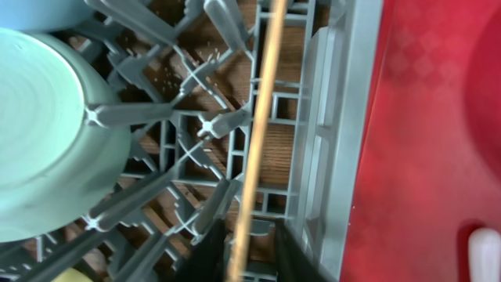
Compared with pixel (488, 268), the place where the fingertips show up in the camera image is higher.
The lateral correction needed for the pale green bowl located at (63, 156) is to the left.
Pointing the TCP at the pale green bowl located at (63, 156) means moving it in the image up.
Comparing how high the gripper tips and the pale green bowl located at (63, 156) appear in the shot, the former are lower.
